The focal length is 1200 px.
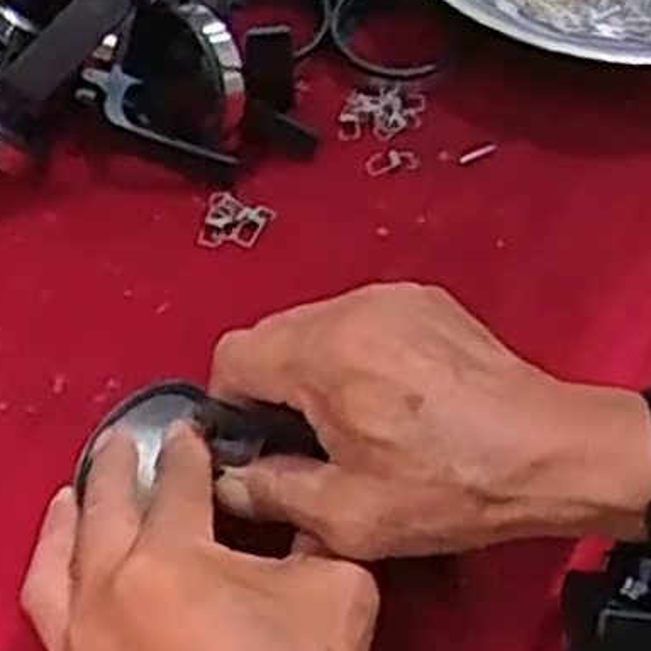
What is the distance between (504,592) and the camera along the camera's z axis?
0.49 m

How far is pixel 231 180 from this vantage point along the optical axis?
558 mm

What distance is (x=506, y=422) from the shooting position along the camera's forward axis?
399mm

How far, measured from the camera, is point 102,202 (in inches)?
22.15

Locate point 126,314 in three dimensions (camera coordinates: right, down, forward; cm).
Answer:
(-8.8, -0.5, 53.4)

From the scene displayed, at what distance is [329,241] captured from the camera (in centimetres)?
55.4

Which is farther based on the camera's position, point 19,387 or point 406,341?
point 19,387

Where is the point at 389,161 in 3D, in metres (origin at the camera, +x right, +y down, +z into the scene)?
(0.030, -0.077, 0.563)

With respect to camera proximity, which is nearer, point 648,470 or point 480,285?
point 648,470

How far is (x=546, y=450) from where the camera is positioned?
39.5 cm

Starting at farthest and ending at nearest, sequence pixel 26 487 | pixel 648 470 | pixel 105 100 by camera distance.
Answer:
pixel 105 100, pixel 26 487, pixel 648 470

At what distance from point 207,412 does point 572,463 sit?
13.8cm

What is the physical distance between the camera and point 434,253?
1.814 feet

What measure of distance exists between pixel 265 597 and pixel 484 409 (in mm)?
93

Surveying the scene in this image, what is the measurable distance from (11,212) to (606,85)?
0.923 ft

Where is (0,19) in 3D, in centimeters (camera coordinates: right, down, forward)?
(-14.6, -13.8, 53.7)

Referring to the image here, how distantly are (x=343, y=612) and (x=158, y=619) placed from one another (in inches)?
2.36

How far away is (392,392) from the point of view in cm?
39.7

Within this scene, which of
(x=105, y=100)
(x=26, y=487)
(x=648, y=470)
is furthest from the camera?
(x=105, y=100)

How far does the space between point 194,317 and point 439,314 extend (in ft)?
0.47

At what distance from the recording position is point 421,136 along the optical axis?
56.7cm

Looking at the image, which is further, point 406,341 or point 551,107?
point 551,107

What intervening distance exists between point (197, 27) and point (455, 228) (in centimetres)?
14.9
